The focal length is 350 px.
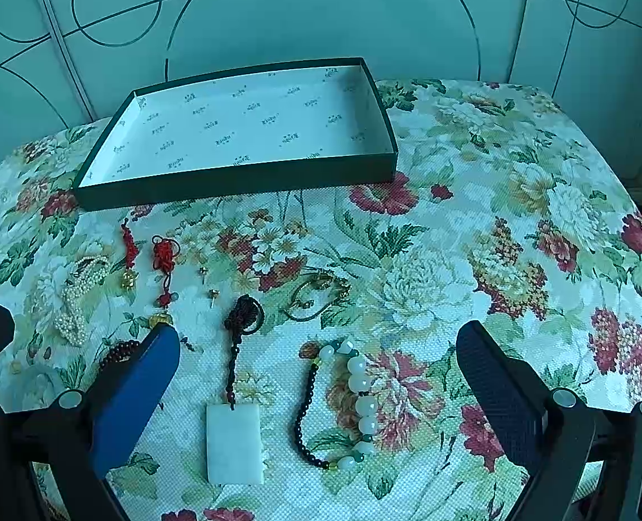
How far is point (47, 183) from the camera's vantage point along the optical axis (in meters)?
0.354

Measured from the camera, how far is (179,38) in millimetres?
389

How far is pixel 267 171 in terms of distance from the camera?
292 millimetres

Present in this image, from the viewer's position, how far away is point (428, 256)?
0.266 metres

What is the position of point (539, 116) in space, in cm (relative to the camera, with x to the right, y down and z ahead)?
(30.1, -19.0, 37.8)

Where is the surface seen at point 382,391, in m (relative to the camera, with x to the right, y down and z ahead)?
(0.039, 0.085, 0.211)

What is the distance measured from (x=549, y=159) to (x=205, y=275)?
385 millimetres

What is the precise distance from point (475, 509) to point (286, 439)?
0.129 meters

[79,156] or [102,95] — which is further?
[102,95]

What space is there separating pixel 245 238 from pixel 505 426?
0.808 feet

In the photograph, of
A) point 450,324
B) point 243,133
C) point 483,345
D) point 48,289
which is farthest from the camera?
point 243,133

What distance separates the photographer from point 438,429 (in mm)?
193

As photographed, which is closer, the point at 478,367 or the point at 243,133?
the point at 478,367

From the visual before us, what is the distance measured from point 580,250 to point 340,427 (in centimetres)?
26.2

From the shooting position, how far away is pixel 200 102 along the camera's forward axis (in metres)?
0.419

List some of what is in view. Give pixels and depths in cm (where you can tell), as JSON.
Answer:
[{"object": "floral cloth", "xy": [516, 216], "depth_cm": 28.5}, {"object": "white-and-black bead bracelet", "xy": [359, 391]}, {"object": "white jade pendant", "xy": [235, 441], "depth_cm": 19.1}]

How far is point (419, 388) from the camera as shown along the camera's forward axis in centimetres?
20.9

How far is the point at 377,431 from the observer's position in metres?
0.196
